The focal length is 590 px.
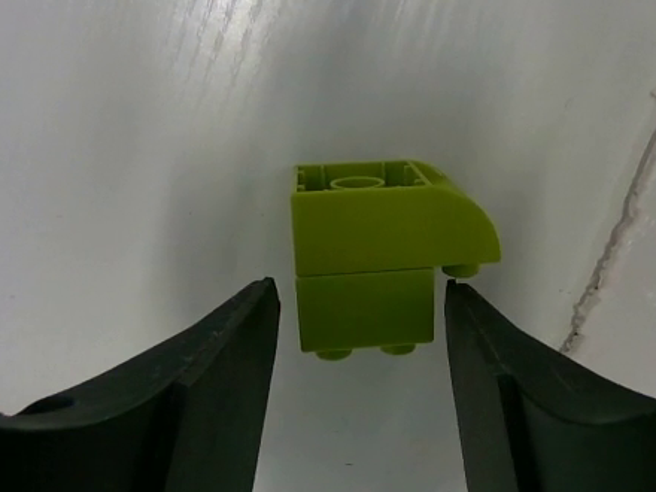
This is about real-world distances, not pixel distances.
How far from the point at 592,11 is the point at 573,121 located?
29 mm

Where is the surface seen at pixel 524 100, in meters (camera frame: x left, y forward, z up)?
(-0.052, 0.149, 0.039)

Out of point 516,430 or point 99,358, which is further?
point 99,358

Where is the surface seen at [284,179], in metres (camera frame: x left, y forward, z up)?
(0.011, 0.155, 0.018)

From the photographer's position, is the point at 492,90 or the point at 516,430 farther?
the point at 492,90

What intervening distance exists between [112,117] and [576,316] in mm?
140

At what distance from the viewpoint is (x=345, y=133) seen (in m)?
0.151

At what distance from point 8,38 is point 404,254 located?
0.106 m

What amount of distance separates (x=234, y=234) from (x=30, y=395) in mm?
75

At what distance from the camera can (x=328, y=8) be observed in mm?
141

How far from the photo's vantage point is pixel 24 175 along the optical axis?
15.3cm

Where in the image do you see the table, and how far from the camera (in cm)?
(82, 87), 14.6 cm

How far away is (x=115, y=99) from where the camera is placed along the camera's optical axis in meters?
0.147

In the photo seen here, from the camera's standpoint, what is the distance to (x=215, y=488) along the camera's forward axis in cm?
10.0

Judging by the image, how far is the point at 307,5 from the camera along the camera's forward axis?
0.462 feet

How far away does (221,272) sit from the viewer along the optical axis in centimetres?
16.3

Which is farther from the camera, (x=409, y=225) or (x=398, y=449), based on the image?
(x=398, y=449)

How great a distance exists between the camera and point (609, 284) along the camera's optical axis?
0.165 meters
